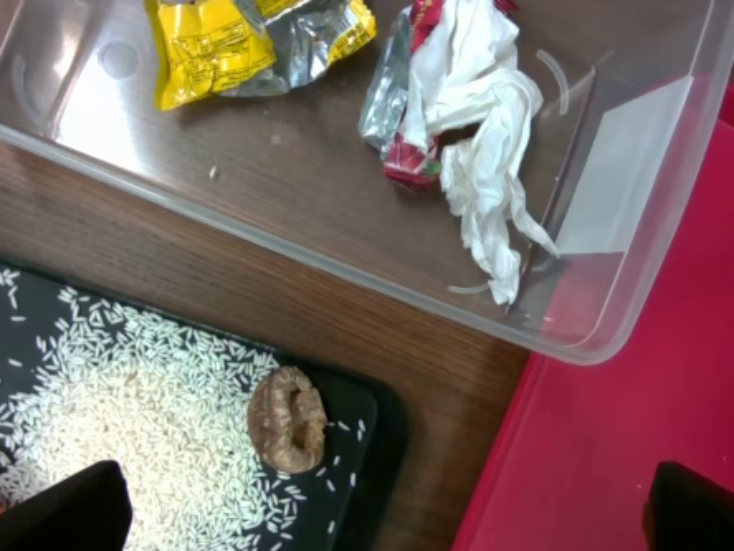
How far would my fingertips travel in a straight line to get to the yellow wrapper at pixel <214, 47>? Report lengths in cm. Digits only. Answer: 23.3
